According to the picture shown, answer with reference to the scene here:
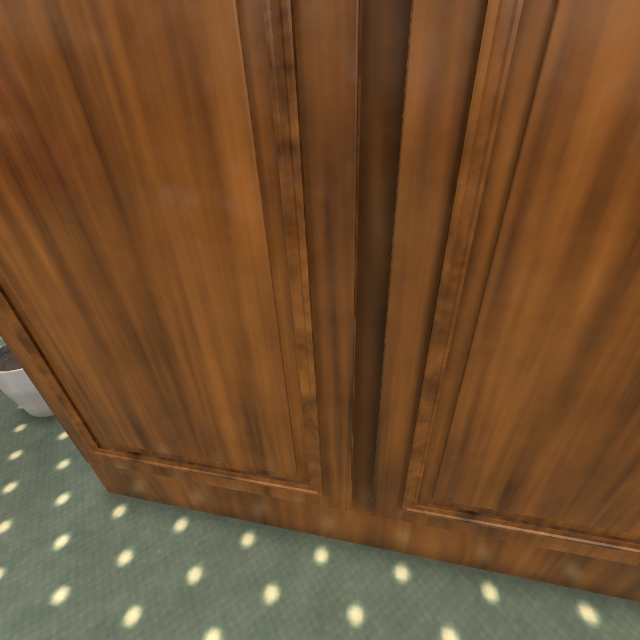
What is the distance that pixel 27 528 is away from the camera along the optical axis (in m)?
0.621

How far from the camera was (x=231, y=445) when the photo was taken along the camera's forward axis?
45.1cm

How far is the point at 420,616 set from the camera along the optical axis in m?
0.490

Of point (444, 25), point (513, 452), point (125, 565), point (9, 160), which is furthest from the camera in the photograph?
point (125, 565)

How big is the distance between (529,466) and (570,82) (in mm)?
351

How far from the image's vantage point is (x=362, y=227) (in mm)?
280

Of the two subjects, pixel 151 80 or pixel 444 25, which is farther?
pixel 151 80

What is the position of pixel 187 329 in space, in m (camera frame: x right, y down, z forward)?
(-0.143, 0.010, 0.352)

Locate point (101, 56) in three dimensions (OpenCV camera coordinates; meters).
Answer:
(-0.154, -0.185, 0.230)

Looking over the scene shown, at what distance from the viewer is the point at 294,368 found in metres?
0.355

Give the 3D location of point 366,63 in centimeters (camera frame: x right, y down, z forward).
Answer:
(3.1, -17.3, 22.1)

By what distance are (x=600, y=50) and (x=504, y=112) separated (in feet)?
0.161

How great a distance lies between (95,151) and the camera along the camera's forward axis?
267 mm

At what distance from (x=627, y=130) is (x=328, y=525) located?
61.6 centimetres

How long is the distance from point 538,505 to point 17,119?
0.646 meters

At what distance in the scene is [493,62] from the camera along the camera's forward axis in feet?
0.621

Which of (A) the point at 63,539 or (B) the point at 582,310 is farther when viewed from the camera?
(A) the point at 63,539

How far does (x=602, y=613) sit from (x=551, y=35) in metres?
0.727

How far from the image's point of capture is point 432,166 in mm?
227

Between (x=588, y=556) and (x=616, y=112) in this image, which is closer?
(x=616, y=112)

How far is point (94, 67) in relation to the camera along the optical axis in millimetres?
234

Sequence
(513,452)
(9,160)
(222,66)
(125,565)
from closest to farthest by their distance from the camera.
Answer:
(222,66) → (9,160) → (513,452) → (125,565)

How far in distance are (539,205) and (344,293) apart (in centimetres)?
15.6
